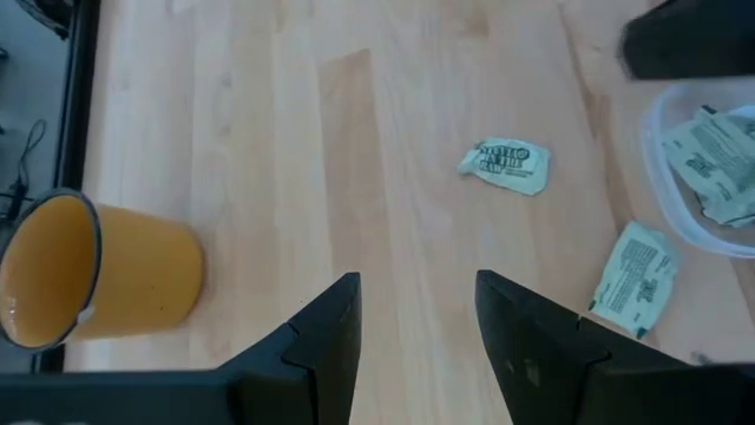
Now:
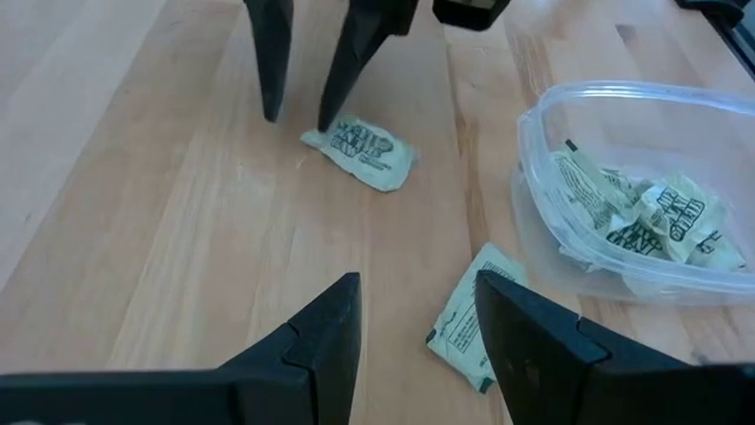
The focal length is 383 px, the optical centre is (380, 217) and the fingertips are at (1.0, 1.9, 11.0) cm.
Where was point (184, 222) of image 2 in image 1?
[405, 253]
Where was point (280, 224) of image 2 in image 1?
[466, 240]
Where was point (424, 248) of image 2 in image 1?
[575, 235]
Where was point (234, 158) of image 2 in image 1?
[417, 198]
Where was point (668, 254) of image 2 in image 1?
out of view
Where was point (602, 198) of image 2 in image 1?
[746, 161]
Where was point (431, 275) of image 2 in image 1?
[586, 256]
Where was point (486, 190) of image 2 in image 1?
[625, 166]
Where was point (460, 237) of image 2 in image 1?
[605, 219]
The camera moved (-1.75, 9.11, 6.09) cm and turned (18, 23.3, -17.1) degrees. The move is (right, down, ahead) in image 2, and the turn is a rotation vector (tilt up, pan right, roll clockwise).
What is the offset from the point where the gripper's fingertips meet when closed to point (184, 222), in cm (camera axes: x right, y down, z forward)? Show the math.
Same point in image 1: (405, 253)
Lens distortion: small
Corrected for the turn = (405, 253) rotated by (-18, -23.3, 17.1) degrees = (205, 371)
Disparity in y = 371 - 222 = 149 px
Pixels from centre = 371 - 217 = 154 px
Depth = (focal length * move down - pixels from centre * move ahead) / disparity = (383 * 9.11 - 154 * 6.09) / 149 = (3489.13 - 937.86) / 149 = 2551.27 / 149 = 17.1 cm
Right of the camera = (x - centre x) * depth / focal length = (184 - 380) * 17.1 / 383 = -8.8 cm
Down from the camera = (y - centre y) * depth / focal length = (222 - 217) * 17.1 / 383 = 0.2 cm
From the fingertips = (right, down, depth) - fingertips = (-8.8, 0.2, 17.1) - (1.0, 1.9, 11.0) = (-9.8, -1.7, 6.1) cm
Is that point where the fingertips would close? no
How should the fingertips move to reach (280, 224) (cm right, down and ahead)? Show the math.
Same point in image 1: (466, 240)
Lens distortion: small
Corrected for the turn = (466, 240) rotated by (-18, -23.3, 17.1) degrees = (279, 369)
Disparity in y = 369 - 224 = 145 px
Pixels from centre = 369 - 217 = 152 px
Depth = (focal length * move down - pixels from centre * move ahead) / disparity = (383 * 9.11 - 152 * 6.09) / 145 = (3489.13 - 925.68) / 145 = 2563.45 / 145 = 17.7 cm
Right of the camera = (x - centre x) * depth / focal length = (280 - 380) * 17.7 / 383 = -4.6 cm
Down from the camera = (y - centre y) * depth / focal length = (224 - 217) * 17.7 / 383 = 0.3 cm
From the fingertips = (right, down, depth) - fingertips = (-4.6, 0.3, 17.7) - (1.0, 1.9, 11.0) = (-5.6, -1.6, 6.7) cm
Is that point where the fingertips would close? no
